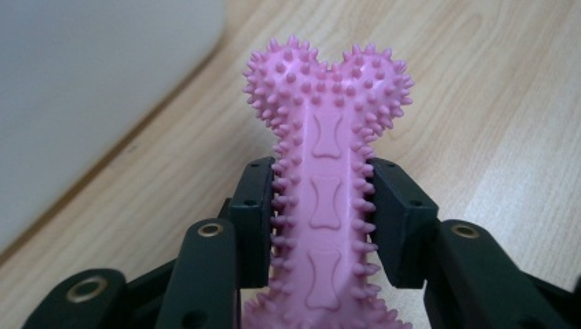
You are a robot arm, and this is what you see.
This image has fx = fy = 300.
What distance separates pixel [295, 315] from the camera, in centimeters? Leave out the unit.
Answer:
6.7
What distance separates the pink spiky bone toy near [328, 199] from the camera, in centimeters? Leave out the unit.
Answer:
7.9
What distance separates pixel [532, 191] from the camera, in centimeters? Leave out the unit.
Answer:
14.0
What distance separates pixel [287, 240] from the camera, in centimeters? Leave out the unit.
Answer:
7.5
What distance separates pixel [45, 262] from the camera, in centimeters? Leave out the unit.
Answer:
13.6
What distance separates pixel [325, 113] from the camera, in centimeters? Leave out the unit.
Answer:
8.5
